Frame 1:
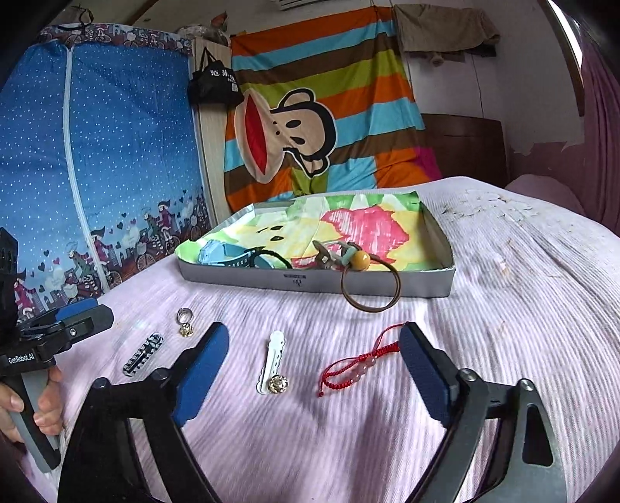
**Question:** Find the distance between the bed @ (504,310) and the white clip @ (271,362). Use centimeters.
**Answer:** 20.3cm

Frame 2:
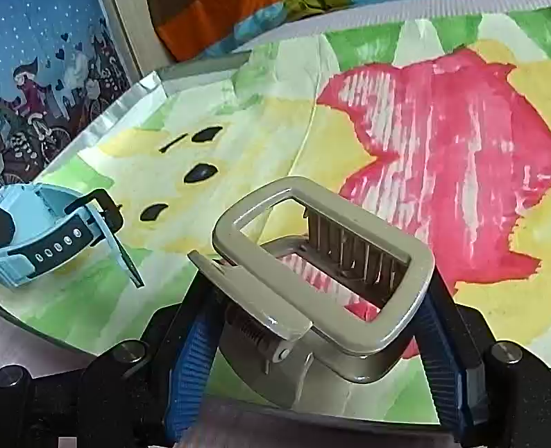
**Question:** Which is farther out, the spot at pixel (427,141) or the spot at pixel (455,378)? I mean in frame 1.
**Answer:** The spot at pixel (427,141)

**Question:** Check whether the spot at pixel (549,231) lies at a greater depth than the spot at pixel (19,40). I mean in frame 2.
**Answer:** No

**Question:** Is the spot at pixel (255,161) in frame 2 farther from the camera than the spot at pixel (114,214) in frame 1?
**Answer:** No

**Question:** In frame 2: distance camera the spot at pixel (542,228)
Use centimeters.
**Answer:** 15.3cm

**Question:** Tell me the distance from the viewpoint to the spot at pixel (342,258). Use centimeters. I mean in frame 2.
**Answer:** 12.0cm

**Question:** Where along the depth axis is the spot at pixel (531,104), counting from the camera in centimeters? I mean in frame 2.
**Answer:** 20.1cm

